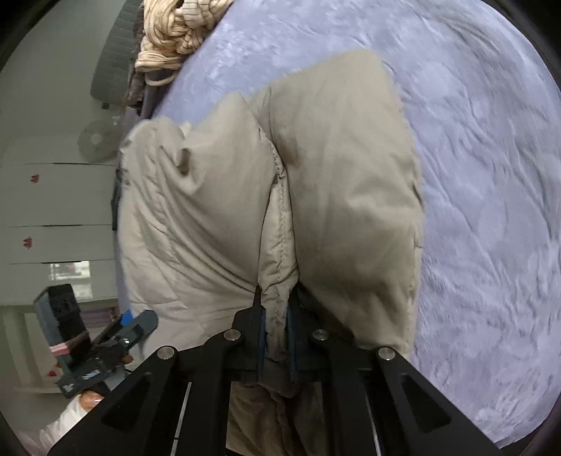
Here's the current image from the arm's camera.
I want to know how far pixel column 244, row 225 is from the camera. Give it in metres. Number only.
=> 0.127
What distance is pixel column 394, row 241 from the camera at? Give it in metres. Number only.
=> 0.081
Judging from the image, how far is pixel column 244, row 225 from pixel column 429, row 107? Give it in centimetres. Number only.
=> 13.4
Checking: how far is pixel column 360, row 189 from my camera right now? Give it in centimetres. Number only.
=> 8.9
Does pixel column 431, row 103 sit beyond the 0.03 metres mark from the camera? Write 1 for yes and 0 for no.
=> 1
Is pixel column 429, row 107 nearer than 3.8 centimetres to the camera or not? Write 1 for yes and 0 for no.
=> 0
